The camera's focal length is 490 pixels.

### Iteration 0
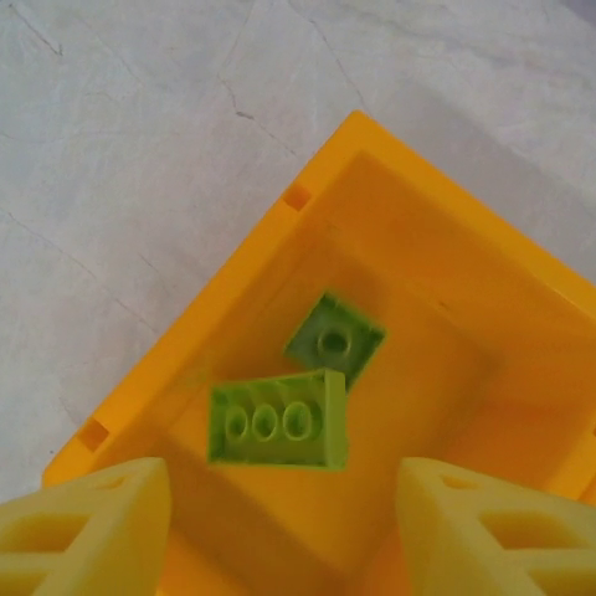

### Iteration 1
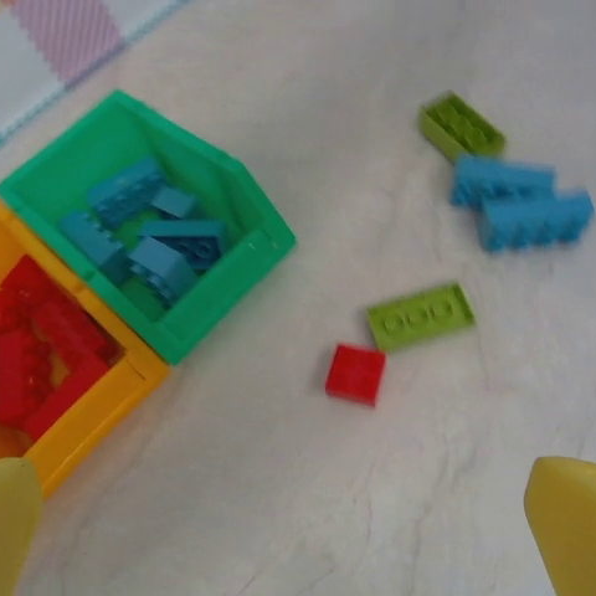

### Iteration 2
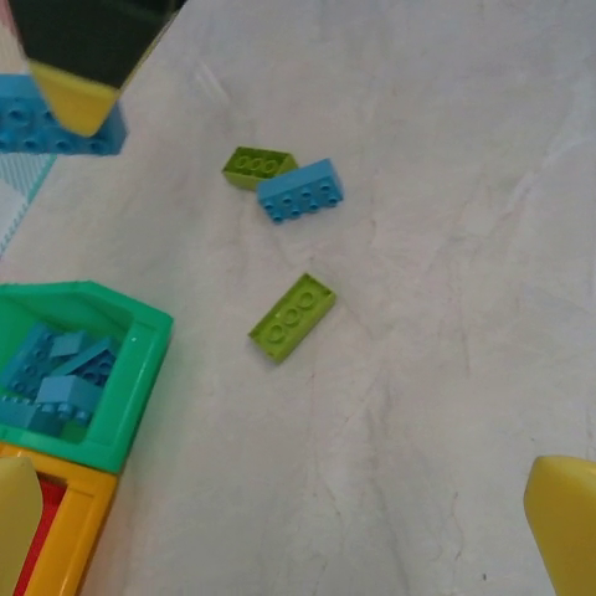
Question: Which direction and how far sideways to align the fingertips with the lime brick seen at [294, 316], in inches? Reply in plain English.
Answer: About 0.5in to the right, I think.


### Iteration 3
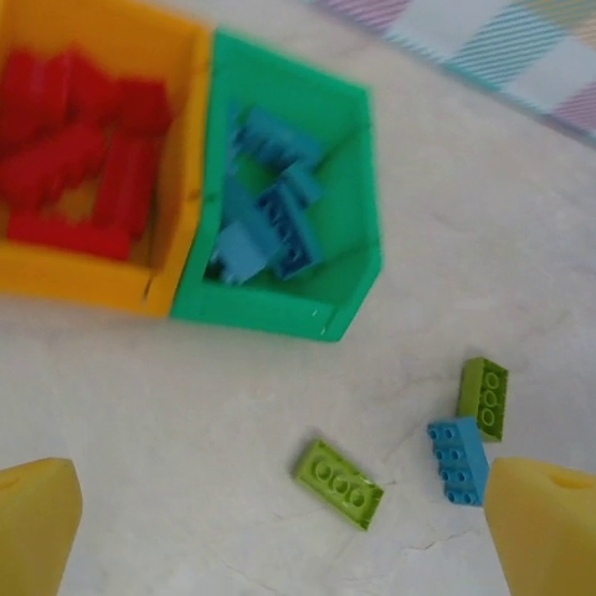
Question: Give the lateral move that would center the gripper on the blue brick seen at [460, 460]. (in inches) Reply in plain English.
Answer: From here, 5.4in to the right.

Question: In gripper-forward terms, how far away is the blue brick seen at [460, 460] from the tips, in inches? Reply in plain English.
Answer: About 8.1in, forward only.

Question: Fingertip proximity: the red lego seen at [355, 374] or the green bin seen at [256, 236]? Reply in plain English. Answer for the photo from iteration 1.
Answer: Closest is the red lego.

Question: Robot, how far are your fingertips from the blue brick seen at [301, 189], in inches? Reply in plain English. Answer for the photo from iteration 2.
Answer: About 12.3in.

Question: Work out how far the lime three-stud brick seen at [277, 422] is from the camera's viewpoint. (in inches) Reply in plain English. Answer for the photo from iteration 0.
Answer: Around 6.9in.

